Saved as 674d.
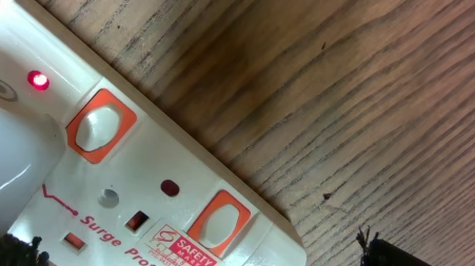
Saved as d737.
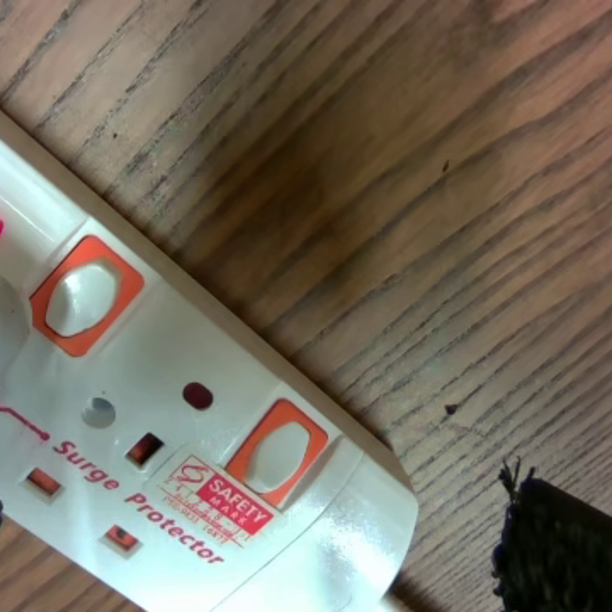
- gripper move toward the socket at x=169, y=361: Left: 0.02 metres, up: 0.01 metres and forward: 0.03 metres
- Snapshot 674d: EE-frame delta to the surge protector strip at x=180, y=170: Left: 0.01 metres, up: 0.01 metres and forward: 0.03 metres
